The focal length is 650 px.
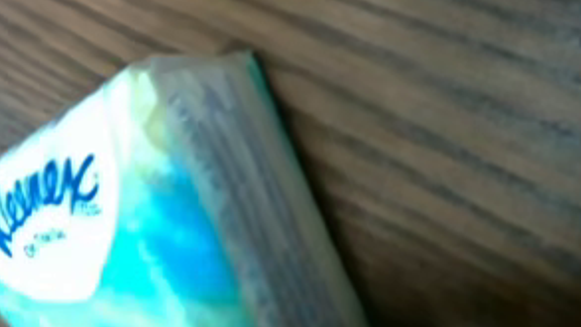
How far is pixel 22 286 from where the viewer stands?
9.1 cm

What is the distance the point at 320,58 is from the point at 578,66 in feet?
0.111

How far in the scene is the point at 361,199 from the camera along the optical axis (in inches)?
3.63

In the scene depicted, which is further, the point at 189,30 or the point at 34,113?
the point at 34,113

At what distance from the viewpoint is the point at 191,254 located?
0.247 feet

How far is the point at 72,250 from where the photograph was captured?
0.082 m

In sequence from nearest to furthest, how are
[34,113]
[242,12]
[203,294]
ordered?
[203,294], [242,12], [34,113]

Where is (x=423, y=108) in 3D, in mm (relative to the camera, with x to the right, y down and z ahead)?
(17, -7, 84)

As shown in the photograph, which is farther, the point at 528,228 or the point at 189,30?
the point at 189,30

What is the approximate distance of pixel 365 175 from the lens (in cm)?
9.1

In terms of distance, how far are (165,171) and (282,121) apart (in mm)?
26

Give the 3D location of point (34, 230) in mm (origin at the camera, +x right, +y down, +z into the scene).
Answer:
(-34, 9, 86)

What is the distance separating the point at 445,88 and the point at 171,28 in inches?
1.77

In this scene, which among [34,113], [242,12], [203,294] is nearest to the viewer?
[203,294]

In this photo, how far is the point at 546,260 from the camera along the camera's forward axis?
3.15 inches

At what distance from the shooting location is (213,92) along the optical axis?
8.4 cm

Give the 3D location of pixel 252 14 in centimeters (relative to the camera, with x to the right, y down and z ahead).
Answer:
(-0.5, -2.1, 9.5)

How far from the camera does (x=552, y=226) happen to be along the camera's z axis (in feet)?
0.258

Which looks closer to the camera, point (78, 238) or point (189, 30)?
point (78, 238)

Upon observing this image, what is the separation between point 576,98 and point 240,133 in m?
0.041

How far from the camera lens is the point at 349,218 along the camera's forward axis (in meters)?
0.094
